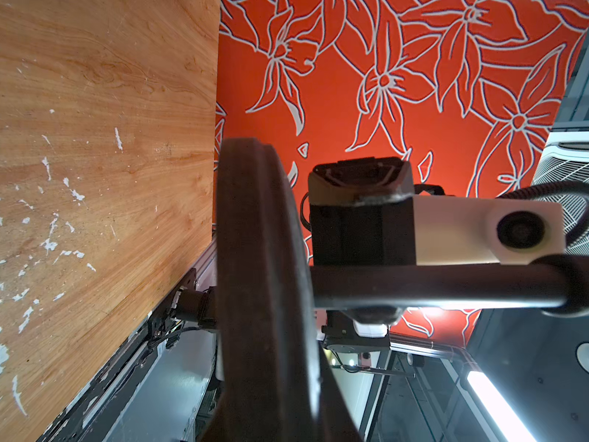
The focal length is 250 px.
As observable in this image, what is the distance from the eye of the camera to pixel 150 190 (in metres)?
0.406

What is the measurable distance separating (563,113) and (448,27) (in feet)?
7.377

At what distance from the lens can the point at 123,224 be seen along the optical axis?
34.9 cm

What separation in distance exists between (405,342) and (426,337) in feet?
0.274

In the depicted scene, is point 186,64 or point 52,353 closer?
point 52,353

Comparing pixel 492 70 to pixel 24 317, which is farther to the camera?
pixel 492 70

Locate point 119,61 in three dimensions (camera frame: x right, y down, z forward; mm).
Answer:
(-222, -190, 297)

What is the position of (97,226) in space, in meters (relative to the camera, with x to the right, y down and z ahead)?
(-0.250, 0.006, 0.300)

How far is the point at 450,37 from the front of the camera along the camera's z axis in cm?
66.6

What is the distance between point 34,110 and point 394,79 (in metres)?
0.761

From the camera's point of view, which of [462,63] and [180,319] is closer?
[180,319]

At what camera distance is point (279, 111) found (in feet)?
2.396

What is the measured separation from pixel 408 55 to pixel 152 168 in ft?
2.300

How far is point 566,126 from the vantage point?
1.966 metres

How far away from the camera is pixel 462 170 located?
76.1 centimetres

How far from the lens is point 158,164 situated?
417 mm

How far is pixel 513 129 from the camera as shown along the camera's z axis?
0.725 metres
